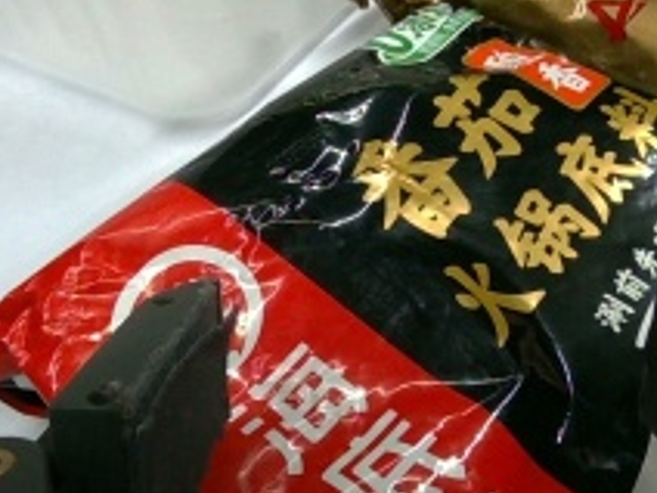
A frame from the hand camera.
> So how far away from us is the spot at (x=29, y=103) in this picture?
Roughly 22.2 cm
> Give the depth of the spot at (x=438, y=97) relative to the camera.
Roughly 14.8 cm
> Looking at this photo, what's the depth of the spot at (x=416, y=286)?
Roughly 12.1 cm
